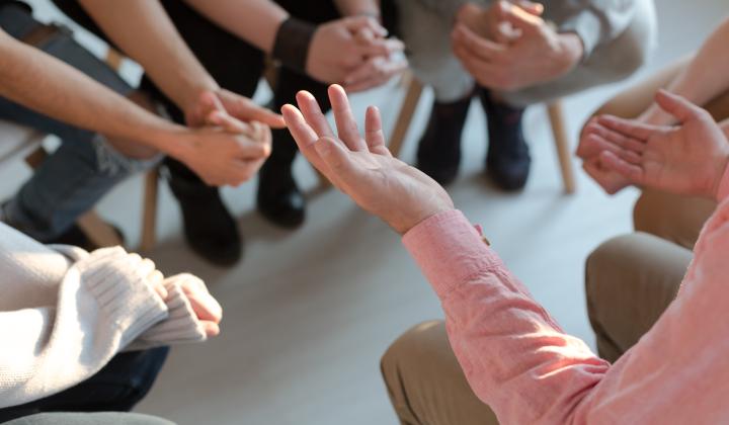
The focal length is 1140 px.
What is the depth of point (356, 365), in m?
2.07
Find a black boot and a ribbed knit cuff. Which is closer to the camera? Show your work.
Black boot: pixel (206, 219), depth ≈ 216.8 cm
Ribbed knit cuff: pixel (120, 292), depth ≈ 152.1 cm
Compare the depths: 152.1 < 216.8
Closer to the camera: ribbed knit cuff
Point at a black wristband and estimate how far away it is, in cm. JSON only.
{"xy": [294, 44], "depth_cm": 192.1}
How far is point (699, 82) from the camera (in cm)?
171.5
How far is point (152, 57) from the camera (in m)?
1.85
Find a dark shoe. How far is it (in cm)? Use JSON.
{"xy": [505, 145], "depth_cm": 232.2}
